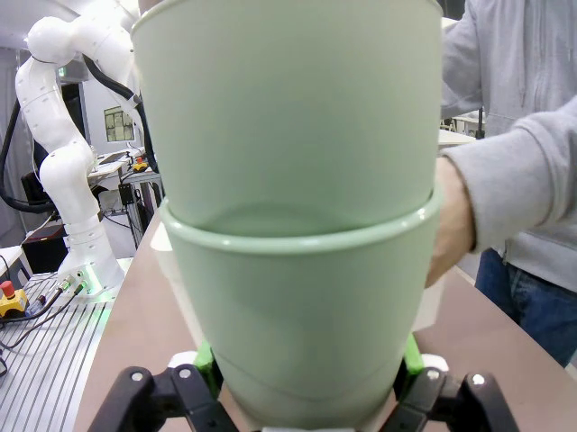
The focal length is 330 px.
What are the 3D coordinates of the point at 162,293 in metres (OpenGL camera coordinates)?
(-0.221, -0.119, -0.530)

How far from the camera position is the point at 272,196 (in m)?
0.061

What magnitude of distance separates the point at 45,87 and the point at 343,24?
2.752ft

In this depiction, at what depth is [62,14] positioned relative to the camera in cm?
282.7

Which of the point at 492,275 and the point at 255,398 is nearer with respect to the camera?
the point at 255,398

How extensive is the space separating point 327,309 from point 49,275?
1136 mm

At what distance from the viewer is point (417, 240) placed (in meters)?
0.070

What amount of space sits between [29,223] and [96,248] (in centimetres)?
424.0

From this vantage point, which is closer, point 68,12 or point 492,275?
point 492,275

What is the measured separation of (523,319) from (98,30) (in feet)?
3.742

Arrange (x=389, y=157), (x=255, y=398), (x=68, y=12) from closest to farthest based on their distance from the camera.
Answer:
(x=389, y=157) < (x=255, y=398) < (x=68, y=12)

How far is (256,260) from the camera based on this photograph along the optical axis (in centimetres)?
6.4

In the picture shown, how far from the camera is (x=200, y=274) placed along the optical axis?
0.074m

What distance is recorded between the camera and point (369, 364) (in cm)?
8.2

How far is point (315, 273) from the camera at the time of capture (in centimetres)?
6.4

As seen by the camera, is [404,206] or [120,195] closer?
[404,206]

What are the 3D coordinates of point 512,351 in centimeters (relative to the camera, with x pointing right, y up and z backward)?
(28.9, -16.3, -32.6)

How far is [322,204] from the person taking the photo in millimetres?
61

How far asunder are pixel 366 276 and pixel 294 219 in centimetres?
2.0

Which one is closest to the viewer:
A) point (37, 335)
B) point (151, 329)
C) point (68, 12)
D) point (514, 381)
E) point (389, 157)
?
point (389, 157)

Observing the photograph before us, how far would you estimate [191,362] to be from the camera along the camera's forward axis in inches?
3.99

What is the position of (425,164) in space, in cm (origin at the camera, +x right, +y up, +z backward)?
(3.0, 1.4, -6.6)
